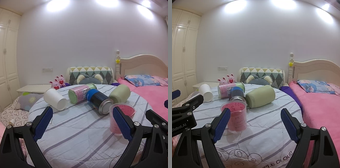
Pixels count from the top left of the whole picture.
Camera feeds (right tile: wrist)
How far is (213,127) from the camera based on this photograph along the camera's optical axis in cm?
6.4

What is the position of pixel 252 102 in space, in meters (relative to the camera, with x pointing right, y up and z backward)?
(-0.011, -0.064, -0.274)

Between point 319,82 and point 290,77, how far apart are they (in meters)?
0.566

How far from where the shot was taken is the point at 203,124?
0.176 metres

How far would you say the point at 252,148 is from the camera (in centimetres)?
12.8

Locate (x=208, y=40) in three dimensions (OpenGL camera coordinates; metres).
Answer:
(-1.060, 1.008, -1.387)

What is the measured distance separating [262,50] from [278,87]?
0.676m

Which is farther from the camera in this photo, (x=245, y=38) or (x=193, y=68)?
(x=193, y=68)

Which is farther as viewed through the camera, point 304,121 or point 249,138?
point 304,121

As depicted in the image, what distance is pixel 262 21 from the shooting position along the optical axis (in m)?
1.121

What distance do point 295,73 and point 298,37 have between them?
660 mm

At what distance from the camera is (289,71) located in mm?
1243

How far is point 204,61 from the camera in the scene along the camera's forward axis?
154.5 centimetres

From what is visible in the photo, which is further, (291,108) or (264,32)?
(264,32)

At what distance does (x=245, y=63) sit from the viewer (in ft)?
4.552

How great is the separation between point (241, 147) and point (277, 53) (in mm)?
1339

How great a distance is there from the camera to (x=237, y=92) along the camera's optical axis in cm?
29.8
